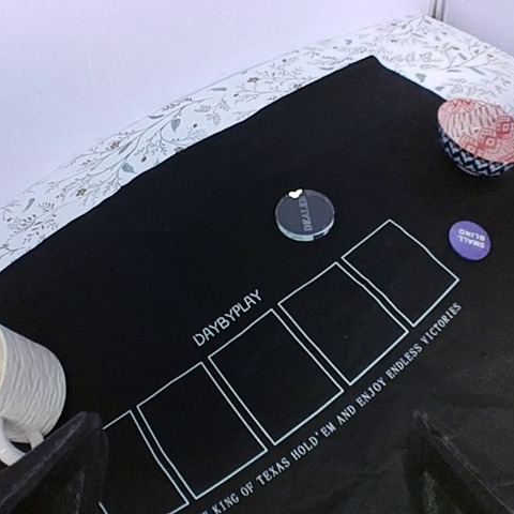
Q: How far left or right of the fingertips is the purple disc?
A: 222 millimetres to the right.
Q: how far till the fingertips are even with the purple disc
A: 237 millimetres.
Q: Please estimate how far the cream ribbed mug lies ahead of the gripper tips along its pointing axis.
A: 94 millimetres.
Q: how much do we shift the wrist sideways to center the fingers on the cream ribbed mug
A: 191 millimetres to the left.
